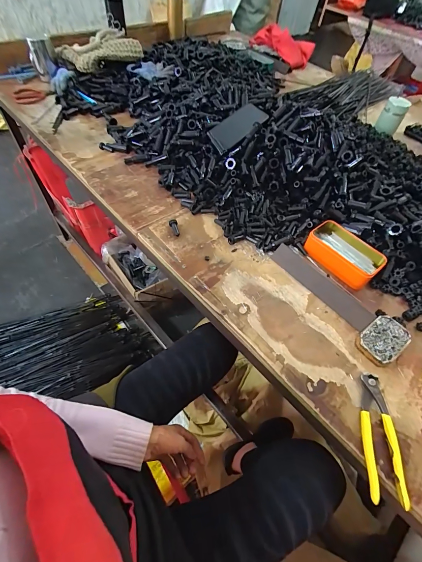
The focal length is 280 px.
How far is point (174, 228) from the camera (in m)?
0.61
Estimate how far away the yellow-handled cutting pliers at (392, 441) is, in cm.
40.6
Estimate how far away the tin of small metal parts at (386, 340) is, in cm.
48.6
